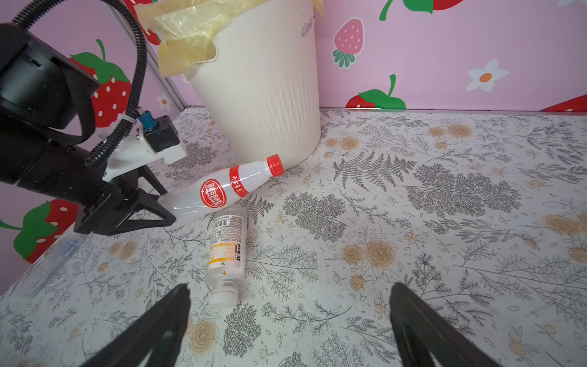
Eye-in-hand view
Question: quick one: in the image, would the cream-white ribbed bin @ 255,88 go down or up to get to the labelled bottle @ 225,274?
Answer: down

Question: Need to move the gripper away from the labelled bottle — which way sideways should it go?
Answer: right

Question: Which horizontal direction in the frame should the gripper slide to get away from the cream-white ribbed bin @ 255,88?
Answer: right

